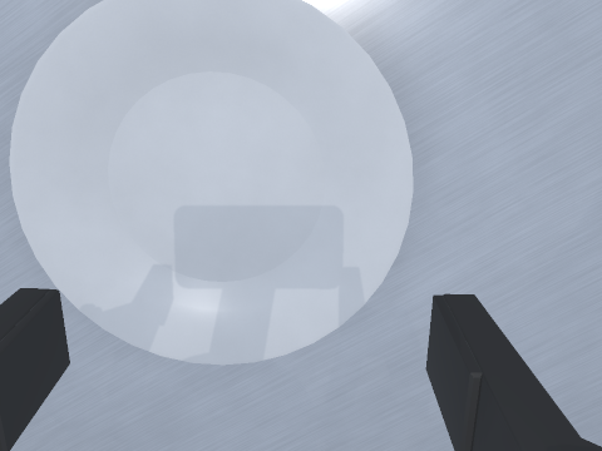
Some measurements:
Q1. Estimate the camera's range to the plate located at [211, 174].
A1. 32.9 centimetres

Q2. In terms of distance to the camera, which is greater: the surface at [147, 404] or the surface at [428, 133]?
A2. the surface at [147, 404]

Q3. distance camera the surface at [243, 243]
A3. 34.4 centimetres

Q4. Please report the distance between the lens and the surface at [532, 149].
A4. 32.9 centimetres

Q5. Compute the norm of the vector from the surface at [147, 404] to the plate located at [211, 174].
A5. 17.3 centimetres

Q6. how far is it the surface at [507, 239] to the surface at [428, 133]
A6. 8.5 centimetres

Q7. camera to the surface at [300, 317] distance pls
A7. 34.6 centimetres

